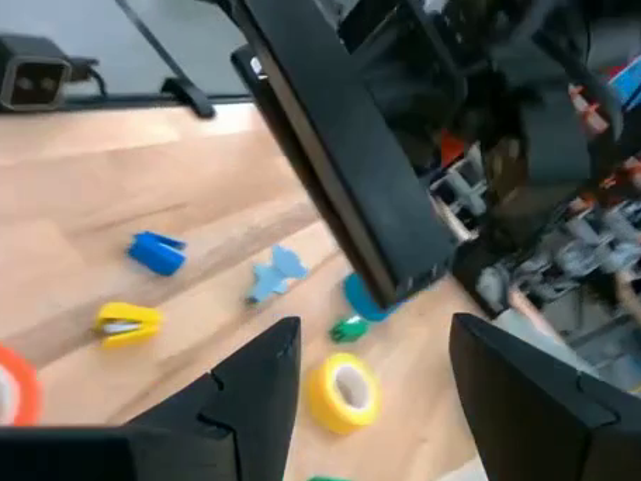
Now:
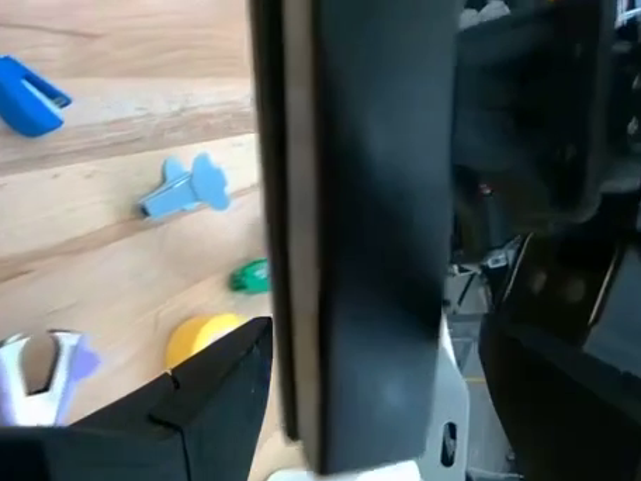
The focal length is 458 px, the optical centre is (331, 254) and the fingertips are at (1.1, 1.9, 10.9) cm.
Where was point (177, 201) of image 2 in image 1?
[271, 284]
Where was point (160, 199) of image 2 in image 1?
[260, 286]
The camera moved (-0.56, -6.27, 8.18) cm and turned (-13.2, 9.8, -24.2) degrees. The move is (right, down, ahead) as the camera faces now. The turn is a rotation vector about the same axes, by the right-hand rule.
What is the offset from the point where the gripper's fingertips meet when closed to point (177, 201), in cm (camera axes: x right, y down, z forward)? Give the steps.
In image 1: (271, 284)
Lens distortion: small
Corrected for the turn = (271, 284) rotated by (13.2, -9.8, 24.2) degrees = (204, 134)
Disparity in y = 134 - 201 = -67 px
Pixels from centre = 134 - 254 = -120 px
Depth = (focal length · move down - pixels from centre · move ahead) / disparity = (458 · (-6.27) - (-120) · 8.18) / (-67) = (-2871.66 - (-981.6)) / (-67) = -1890.06 / (-67) = 28.2 cm
Right of the camera = (x - centre x) · depth / focal length = (177 - 331) · 28.2 / 458 = -9.5 cm
Down from the camera = (y - centre y) · depth / focal length = (201 - 254) · 28.2 / 458 = -3.3 cm
Offset = (right, down, depth) - fingertips = (-9.5, -3.3, 28.2) - (1.1, 1.9, 10.9) = (-10.6, -5.2, 17.3) cm
Would the fingertips close on that exact spot? no
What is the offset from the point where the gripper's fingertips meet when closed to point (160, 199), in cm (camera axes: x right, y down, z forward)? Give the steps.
In image 1: (260, 286)
Lens distortion: small
Corrected for the turn = (260, 286) rotated by (13.2, -9.8, 24.2) degrees = (192, 130)
Disparity in y = 130 - 199 = -69 px
Pixels from centre = 130 - 254 = -124 px
Depth = (focal length · move down - pixels from centre · move ahead) / disparity = (458 · (-6.27) - (-124) · 8.18) / (-69) = (-2871.66 - (-1014.32)) / (-69) = -1857.34 / (-69) = 26.9 cm
Right of the camera = (x - centre x) · depth / focal length = (160 - 331) · 26.9 / 458 = -10.0 cm
Down from the camera = (y - centre y) · depth / focal length = (199 - 254) · 26.9 / 458 = -3.2 cm
Offset = (right, down, depth) - fingertips = (-10.0, -3.2, 26.9) - (1.1, 1.9, 10.9) = (-11.1, -5.1, 16.0) cm
Would the fingertips close on that exact spot? no
